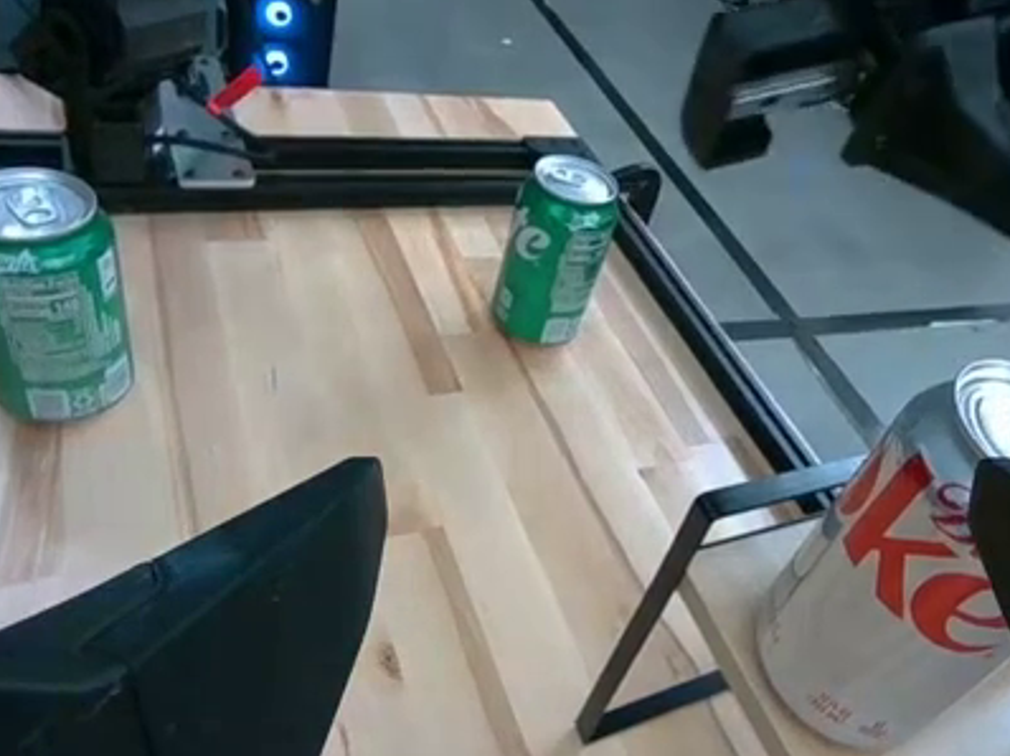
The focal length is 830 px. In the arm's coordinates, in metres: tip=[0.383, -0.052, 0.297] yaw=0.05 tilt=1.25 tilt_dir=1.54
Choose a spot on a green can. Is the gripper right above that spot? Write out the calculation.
Green can: at (31, 232)
Where the gripper would land: below the image
Offset right in the image ≈ -0.235 m
Offset up in the image ≈ 0.236 m
Image right, in the arm's axes = (cos(yaw), sin(yaw)) = (cos(0.05), sin(0.05)) = (0.999, 0.050)
Image up, in the arm's axes = (-sin(yaw), cos(yaw)) = (-0.050, 0.999)
Move = offset right * image right + offset up * image up = -0.235 * (0.999, 0.050) + 0.236 * (-0.050, 0.999) = (-0.247, 0.224) m
New position = tip + move = (0.383, -0.052) + (-0.247, 0.224) = (0.136, 0.172) m
Length of the move = sqrt((-0.247)^2 + 0.224^2) = 0.333 m
Lined up (within 0.02 m)? 0.333 >= 0.02, so no
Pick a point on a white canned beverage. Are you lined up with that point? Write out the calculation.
White canned beverage: at (884, 635)
Where the gripper would land: below the image
Offset right in the image ≈ 0.089 m
Offset up in the image ≈ 0.055 m
Image right, in the arm's axes = (cos(yaw), sin(yaw)) = (cos(0.05), sin(0.05)) = (0.999, 0.050)
Image up, in the arm's axes = (-sin(yaw), cos(yaw)) = (-0.050, 0.999)
Move = offset right * image right + offset up * image up = 0.089 * (0.999, 0.050) + 0.055 * (-0.050, 0.999) = (0.086, 0.059) m
New position = tip + move = (0.383, -0.052) + (0.086, 0.059) = (0.469, 0.007) m
Length of the move = sqrt(0.086^2 + 0.059^2) = 0.104 m
Lined up (within 0.02 m)? 0.104 >= 0.02, so no
